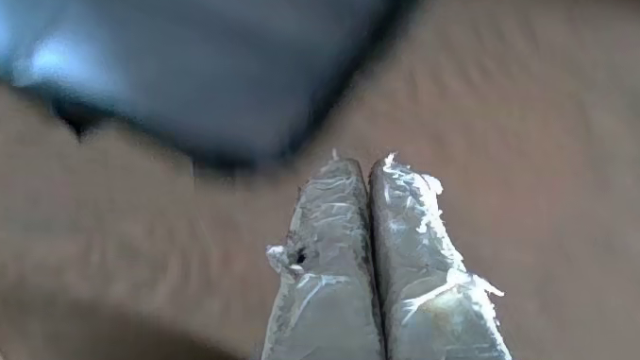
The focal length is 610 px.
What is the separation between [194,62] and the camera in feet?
1.28

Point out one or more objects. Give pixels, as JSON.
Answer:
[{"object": "open bag", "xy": [160, 16]}]

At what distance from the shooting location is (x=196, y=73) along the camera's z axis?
1.245ft

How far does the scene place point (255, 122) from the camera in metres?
0.35

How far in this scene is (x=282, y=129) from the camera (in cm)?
34.0

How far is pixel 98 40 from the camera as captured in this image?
382 millimetres

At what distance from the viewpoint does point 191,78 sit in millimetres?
372

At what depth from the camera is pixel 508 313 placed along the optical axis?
501 millimetres

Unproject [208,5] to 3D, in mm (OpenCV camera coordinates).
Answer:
(-80, -123, 441)

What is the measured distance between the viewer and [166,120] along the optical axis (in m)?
0.34
